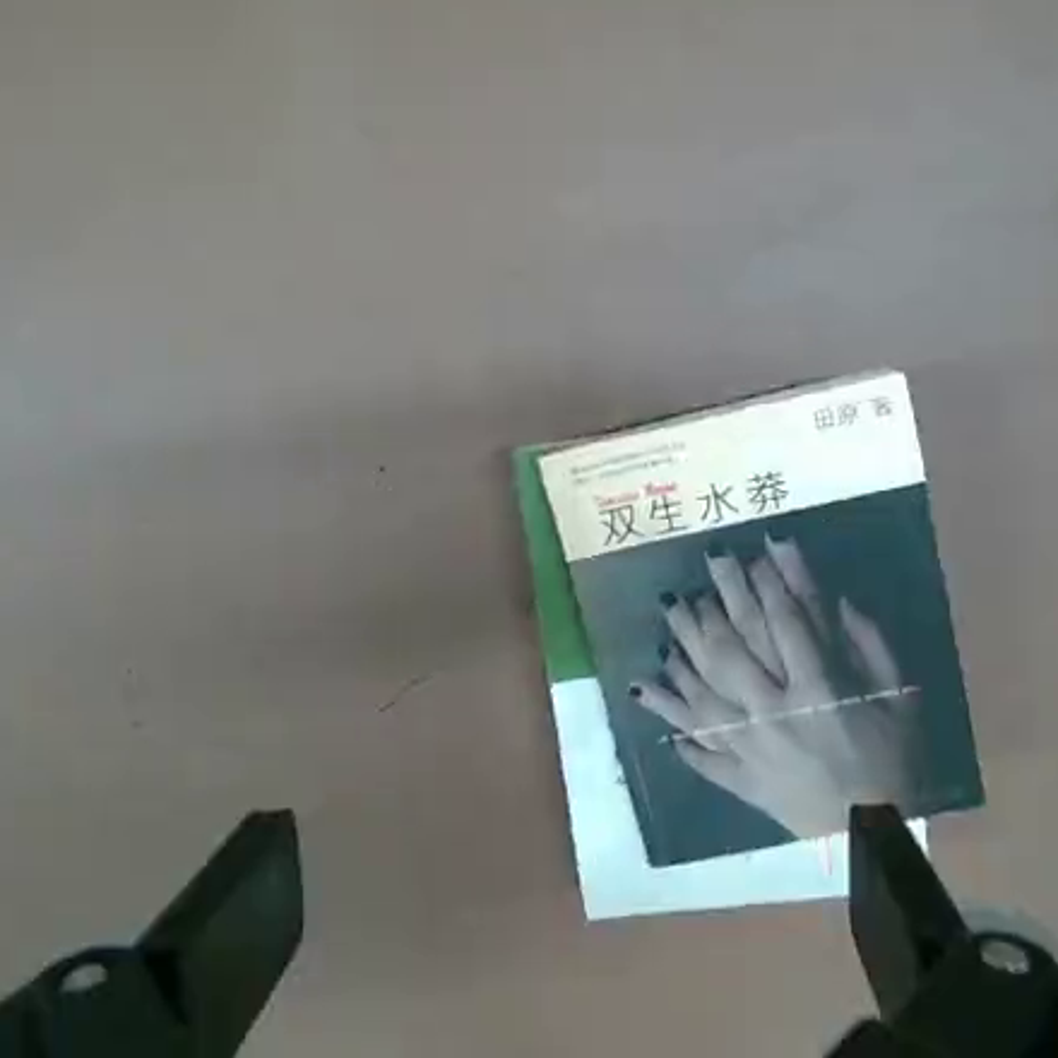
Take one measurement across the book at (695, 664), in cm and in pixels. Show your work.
True size ~ 19.0 cm
Edge pixels: (552, 691), (949, 617)
Size in the image = sqrt((949 - 552)**2 + (691 - 617)**2) = 404 px
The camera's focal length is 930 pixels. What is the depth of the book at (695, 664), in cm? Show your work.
Distance from the camera = focal length * true size / size in the image = 930 * 19.0 / 404 = 43.7 cm
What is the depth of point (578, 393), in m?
0.470
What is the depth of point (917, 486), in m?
0.413
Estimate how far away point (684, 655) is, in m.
0.436
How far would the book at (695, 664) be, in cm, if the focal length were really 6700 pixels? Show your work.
Distance from the camera = focal length * true size / size in the image = 6700 * 19.0 / 404 = 315.1 cm
